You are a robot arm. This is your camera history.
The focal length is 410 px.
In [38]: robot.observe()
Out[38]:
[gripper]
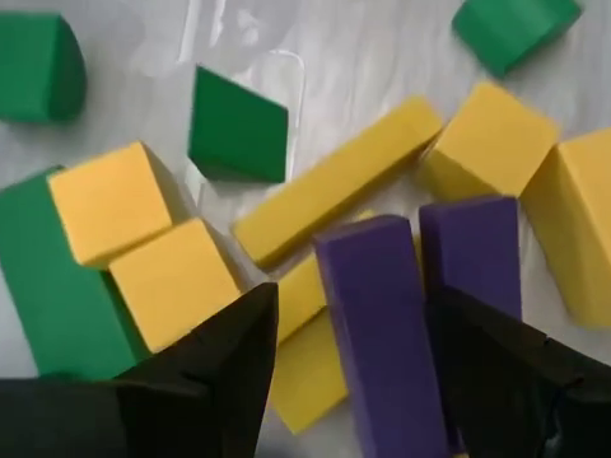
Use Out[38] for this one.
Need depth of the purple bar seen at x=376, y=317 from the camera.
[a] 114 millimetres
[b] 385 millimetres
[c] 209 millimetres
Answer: a
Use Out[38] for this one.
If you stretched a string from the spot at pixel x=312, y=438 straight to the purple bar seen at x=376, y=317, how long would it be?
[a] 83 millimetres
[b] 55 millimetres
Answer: b
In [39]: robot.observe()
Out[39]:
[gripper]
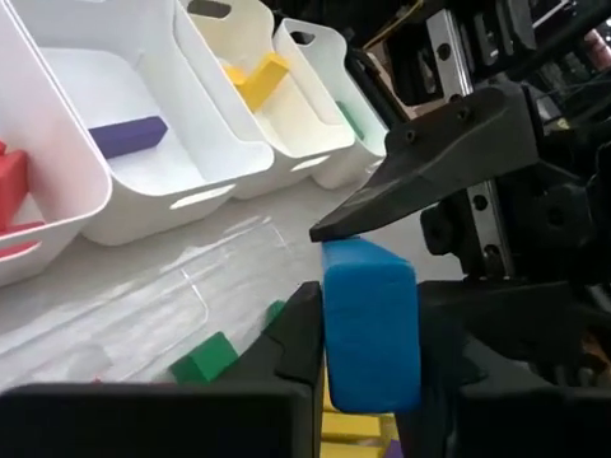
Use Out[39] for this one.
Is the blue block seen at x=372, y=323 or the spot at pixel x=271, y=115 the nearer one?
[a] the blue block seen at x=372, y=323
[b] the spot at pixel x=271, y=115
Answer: a
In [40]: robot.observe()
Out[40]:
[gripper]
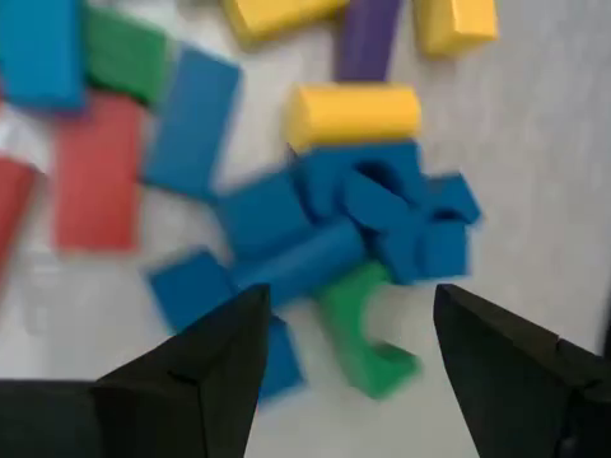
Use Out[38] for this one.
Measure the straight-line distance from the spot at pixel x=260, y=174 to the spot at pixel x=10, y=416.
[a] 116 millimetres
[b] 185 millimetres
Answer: a
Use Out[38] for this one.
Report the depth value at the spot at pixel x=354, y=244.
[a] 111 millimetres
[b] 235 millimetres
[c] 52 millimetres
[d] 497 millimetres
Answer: a
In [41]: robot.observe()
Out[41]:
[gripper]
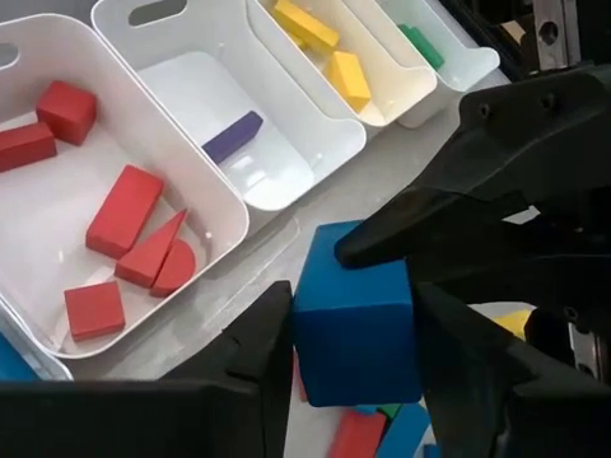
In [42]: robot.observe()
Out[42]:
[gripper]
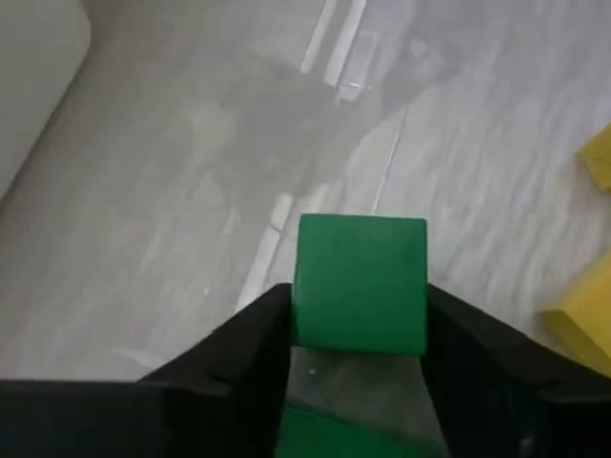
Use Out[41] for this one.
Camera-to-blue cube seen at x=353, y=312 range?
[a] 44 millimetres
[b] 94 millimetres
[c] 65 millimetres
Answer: b
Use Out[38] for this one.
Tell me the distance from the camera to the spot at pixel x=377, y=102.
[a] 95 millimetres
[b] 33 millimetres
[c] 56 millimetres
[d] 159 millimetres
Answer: d
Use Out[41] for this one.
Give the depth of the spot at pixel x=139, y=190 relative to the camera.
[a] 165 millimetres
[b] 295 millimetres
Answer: b
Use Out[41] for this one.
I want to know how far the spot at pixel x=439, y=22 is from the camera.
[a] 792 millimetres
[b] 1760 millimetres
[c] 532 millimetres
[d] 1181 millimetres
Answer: c
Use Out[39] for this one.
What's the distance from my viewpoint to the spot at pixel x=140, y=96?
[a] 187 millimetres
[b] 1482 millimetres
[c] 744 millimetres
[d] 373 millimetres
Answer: d
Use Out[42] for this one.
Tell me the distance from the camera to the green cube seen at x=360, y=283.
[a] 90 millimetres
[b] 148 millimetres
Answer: a
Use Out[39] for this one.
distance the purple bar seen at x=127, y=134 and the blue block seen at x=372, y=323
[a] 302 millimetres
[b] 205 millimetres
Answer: a
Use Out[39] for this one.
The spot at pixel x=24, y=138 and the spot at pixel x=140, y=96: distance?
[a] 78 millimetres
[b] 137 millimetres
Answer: b
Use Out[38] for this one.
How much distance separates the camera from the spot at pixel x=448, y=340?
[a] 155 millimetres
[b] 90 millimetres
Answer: b
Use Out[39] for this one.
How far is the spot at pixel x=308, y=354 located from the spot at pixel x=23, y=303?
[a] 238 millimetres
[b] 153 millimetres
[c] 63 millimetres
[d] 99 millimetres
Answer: a
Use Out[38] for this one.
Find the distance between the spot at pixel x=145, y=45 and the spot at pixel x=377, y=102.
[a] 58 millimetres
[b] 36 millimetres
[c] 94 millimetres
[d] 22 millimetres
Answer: c
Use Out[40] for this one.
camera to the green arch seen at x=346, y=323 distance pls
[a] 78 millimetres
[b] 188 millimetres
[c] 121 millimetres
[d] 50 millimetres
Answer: b
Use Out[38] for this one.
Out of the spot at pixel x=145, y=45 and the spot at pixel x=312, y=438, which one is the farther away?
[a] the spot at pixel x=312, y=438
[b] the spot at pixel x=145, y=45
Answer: b
